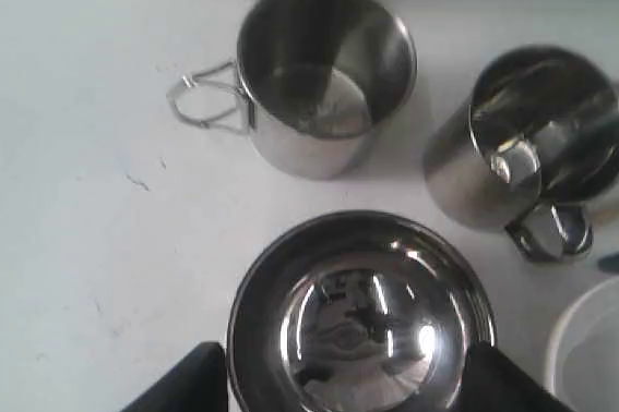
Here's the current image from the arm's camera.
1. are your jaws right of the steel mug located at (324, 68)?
Yes
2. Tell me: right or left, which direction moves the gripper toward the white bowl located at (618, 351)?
Right
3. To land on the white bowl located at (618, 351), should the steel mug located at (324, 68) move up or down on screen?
Down
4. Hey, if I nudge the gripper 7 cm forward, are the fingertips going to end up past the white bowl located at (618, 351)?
No
